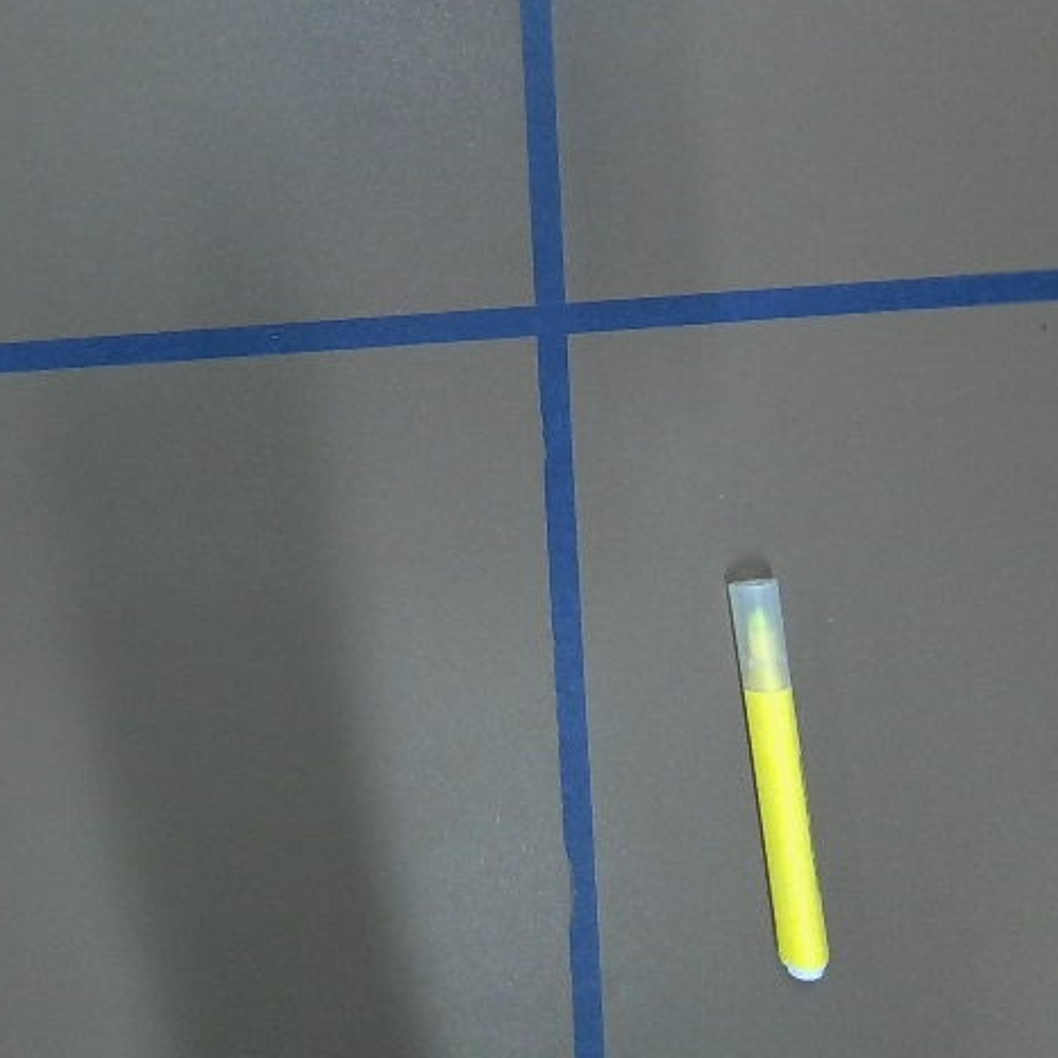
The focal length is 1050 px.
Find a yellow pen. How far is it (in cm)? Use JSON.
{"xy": [777, 775], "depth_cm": 34.5}
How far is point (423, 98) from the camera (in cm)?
34.7
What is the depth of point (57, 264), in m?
0.36
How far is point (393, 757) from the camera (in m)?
0.36
